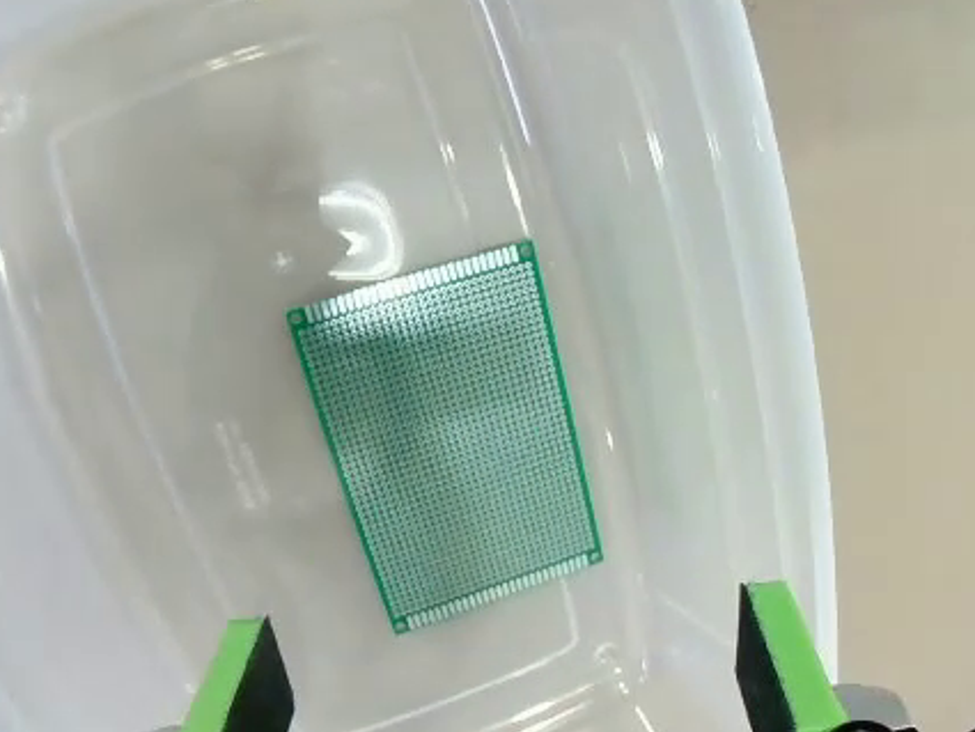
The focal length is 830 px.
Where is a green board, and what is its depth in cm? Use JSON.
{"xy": [434, 377], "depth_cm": 26.5}
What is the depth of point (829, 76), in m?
0.28
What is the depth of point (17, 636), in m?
0.25
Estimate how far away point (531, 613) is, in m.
0.30
